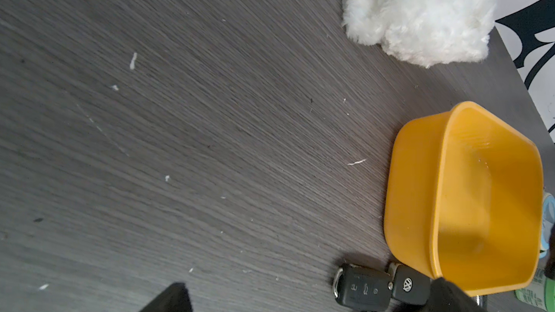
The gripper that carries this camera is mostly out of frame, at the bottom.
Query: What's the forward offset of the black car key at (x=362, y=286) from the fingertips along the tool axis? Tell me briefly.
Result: 9.2 centimetres or so.
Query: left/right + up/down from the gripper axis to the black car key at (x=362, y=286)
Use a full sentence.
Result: The gripper should go 5.0 centimetres to the right and 11.4 centimetres down.
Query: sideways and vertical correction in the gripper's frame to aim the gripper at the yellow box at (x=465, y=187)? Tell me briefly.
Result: Move 21.1 centimetres to the right and 10.4 centimetres down.
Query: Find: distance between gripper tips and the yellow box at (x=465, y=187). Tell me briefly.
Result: The fingertips are 32.5 centimetres from the yellow box.
